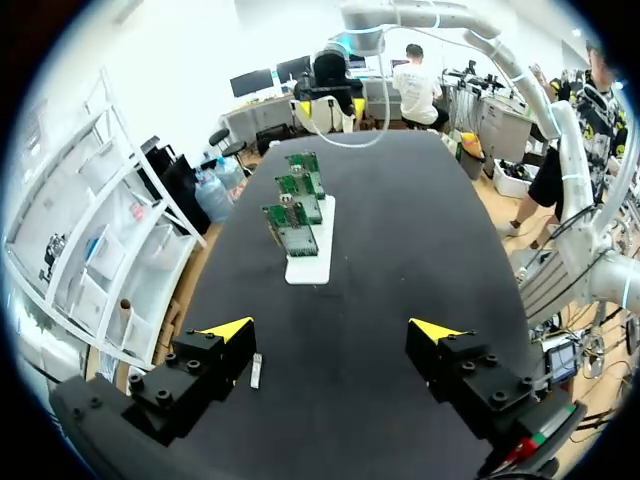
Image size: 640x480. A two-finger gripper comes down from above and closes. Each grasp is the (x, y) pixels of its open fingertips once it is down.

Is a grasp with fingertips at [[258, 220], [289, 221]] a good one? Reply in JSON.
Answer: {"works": false, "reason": "finger_hits_object"}

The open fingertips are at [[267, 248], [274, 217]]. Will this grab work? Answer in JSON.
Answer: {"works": false, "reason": "misses"}

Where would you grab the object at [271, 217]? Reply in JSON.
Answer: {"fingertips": [[259, 211], [308, 212]]}

